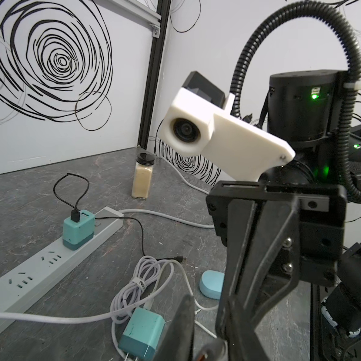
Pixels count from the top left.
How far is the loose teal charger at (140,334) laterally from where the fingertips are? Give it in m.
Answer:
0.086 metres left.
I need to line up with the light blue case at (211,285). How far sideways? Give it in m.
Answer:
0.004 metres right.
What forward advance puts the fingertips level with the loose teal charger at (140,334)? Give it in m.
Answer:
0.085 metres.
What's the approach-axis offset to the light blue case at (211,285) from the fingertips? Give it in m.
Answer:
0.179 metres.
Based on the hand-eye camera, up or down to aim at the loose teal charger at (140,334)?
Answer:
Down.
